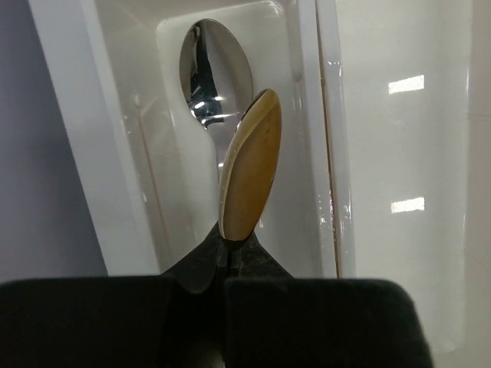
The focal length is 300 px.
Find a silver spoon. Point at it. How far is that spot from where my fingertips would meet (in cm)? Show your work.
Where the fingertips would meet: at (235, 221), depth: about 14.9 cm
Silver spoon: at (215, 74), depth: about 16.1 cm
Forward = object depth - fingertip depth = 16.1 - 14.9 = 1.2 cm
Right of the fingertips: about -1.1 cm
Down from the fingertips: about -7.7 cm
Straight-line distance = sqrt(forward^2 + right^2 + down^2) = sqrt(1.2^2 + (-1.1)^2 + (-7.7)^2) = 7.9 cm
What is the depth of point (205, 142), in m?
0.195
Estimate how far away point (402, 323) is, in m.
0.030
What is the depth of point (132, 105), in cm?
14.8
